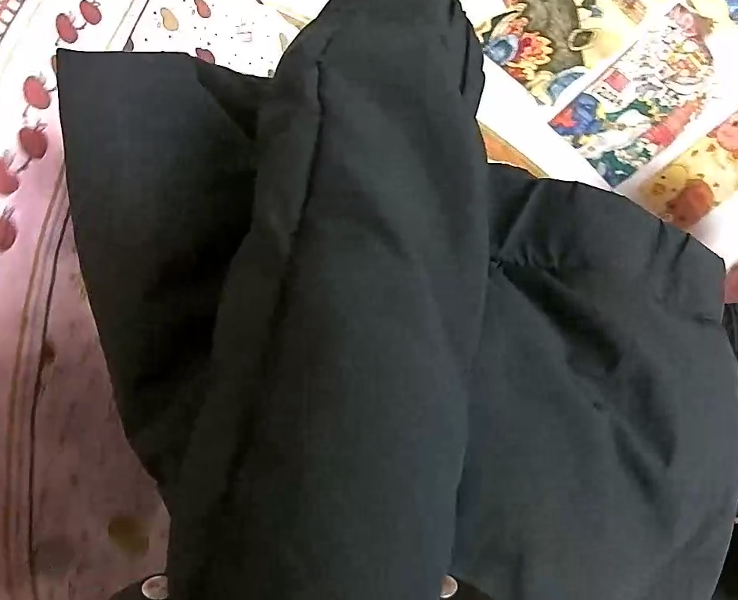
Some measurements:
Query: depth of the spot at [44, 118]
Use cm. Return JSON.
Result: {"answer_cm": 18.7}
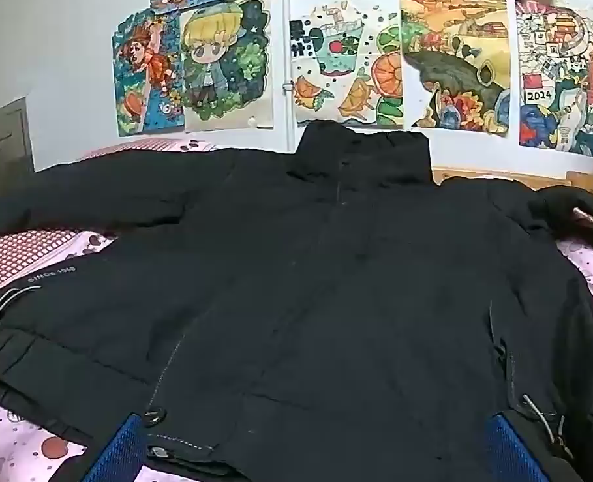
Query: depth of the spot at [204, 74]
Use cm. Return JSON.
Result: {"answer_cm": 99.3}
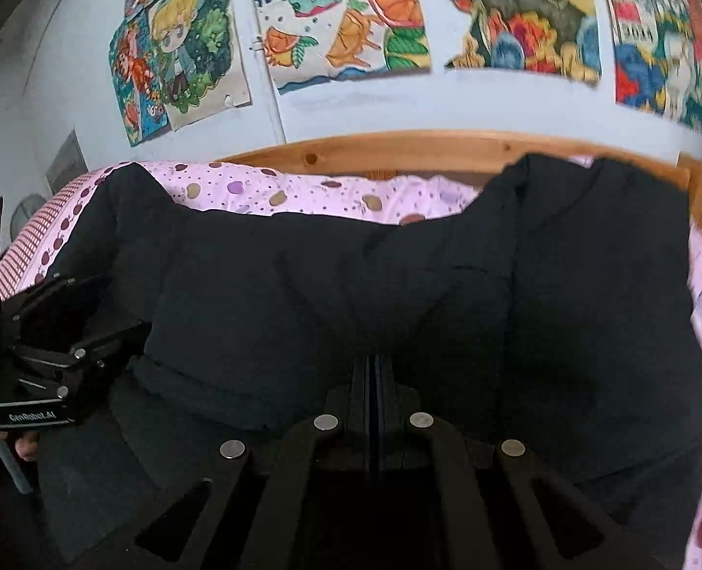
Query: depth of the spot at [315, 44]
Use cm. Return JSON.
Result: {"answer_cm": 35.1}
